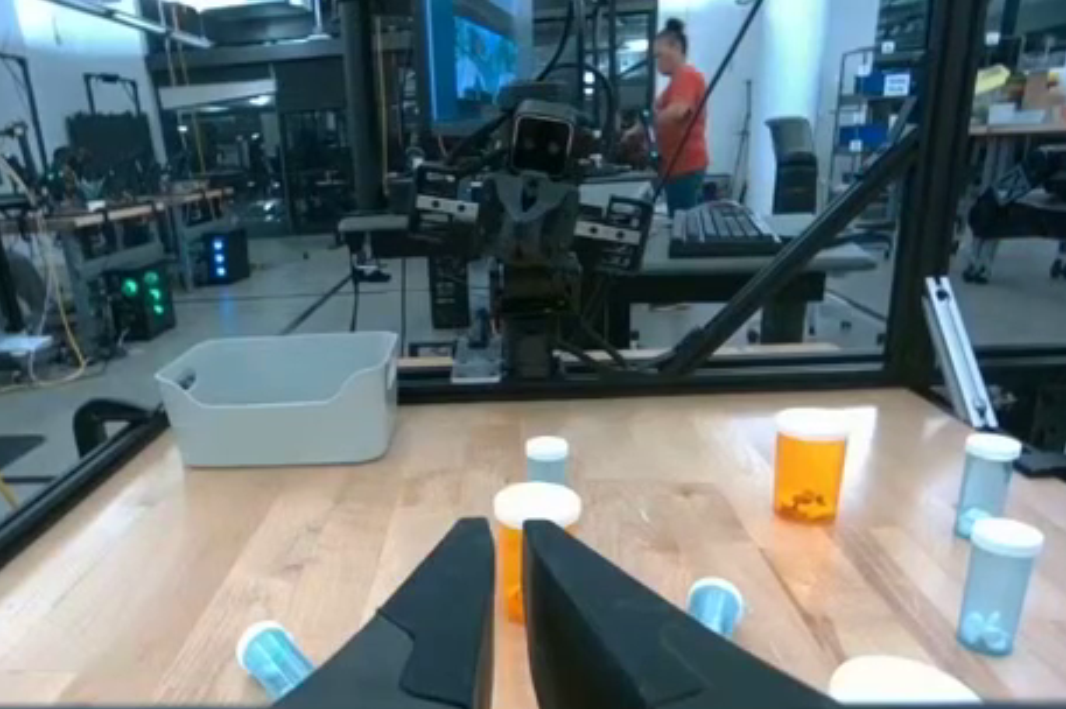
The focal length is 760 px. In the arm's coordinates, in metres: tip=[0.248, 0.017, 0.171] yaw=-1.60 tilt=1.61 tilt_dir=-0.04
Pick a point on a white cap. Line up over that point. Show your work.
White cap: at (1006, 537)
Going straight down, the gripper lands: below the image
Error right in the image ~ 0.238 m
Error up in the image ~ 0.207 m
Image right, in the arm's axes = (cos(yaw), sin(yaw)) = (cos(-1.60), sin(-1.60)) = (-0.029, -1.000)
Image up, in the arm's axes = (-sin(yaw), cos(yaw)) = (1.000, -0.029)
Move = error right * image right + error up * image up = 0.238 * (-0.029, -1.000) + 0.207 * (1.000, -0.029) = (0.200, -0.244) m
Target = tip + move = (0.248, 0.017) + (0.200, -0.244) = (0.448, -0.227) m
Distance to move = sqrt(0.200**2 + (-0.244)**2) = 0.315 m
Lined up before moving (within 0.02 m)? 0.315 >= 0.02, so no
